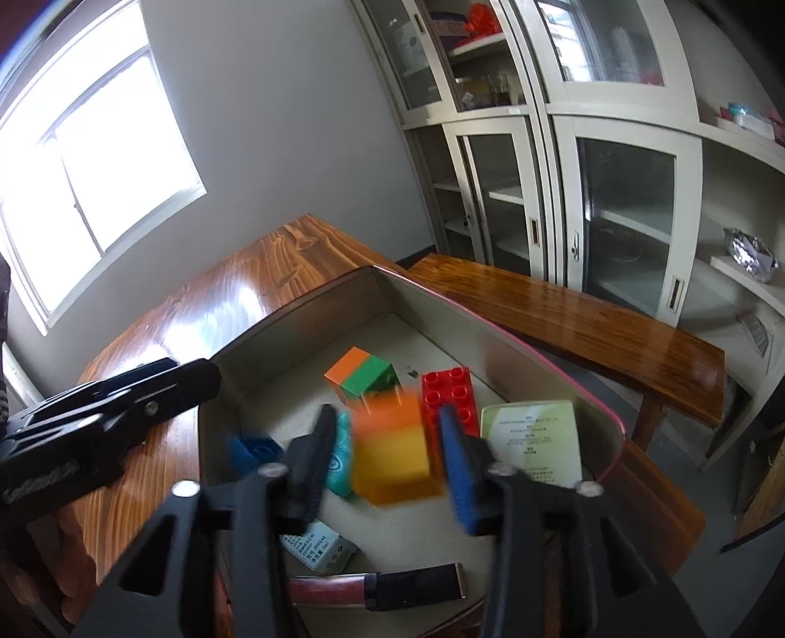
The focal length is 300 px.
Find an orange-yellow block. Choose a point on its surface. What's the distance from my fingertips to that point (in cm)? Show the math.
Where the fingertips would meet: pixel (389, 419), depth ≈ 12.9 cm
Orange-yellow block: pixel (391, 470), depth ≈ 9.6 cm
Ahead = object depth - fingertip depth = 9.6 - 12.9 = -3.3 cm
Right of the fingertips ≈ 0.1 cm
Down from the fingertips ≈ 1.0 cm
Straight-line distance = sqrt(ahead^2 + right^2 + down^2) = sqrt((-3.3)^2 + 0.1^2 + 1.0^2) = 3.4 cm
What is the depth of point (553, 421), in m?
0.11
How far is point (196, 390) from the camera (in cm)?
11.2
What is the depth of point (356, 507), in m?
0.16
